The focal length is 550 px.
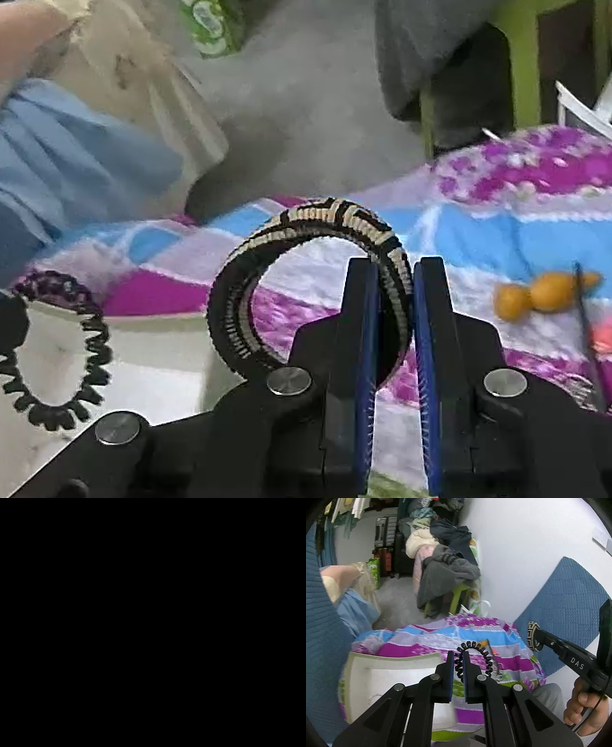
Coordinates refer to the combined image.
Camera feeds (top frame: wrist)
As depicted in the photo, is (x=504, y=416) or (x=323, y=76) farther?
(x=323, y=76)

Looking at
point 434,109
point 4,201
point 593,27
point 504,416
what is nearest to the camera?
point 504,416

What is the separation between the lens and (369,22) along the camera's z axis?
4.572 ft

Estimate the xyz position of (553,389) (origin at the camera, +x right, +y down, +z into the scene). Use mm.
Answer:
(37, 23, 77)

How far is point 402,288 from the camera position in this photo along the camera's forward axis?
118 mm

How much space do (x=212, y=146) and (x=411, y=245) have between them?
67.0 centimetres

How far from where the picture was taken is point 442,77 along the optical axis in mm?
879

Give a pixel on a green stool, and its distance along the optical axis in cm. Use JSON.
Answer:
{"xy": [525, 71], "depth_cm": 68.4}

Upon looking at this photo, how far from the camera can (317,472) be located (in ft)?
0.249

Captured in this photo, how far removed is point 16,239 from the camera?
20.20 inches

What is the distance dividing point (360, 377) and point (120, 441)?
4.0 centimetres

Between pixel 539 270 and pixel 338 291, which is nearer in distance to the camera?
pixel 539 270

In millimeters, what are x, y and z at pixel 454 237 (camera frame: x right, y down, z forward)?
(115, -7, 421)

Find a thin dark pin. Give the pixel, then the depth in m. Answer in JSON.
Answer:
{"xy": [586, 330], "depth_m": 0.341}

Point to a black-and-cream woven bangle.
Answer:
[294,243]

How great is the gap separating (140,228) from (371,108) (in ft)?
2.552

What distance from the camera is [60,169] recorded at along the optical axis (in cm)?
61.1

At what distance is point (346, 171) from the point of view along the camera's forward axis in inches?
43.25

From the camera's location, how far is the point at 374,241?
0.394 feet

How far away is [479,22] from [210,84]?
0.937 metres
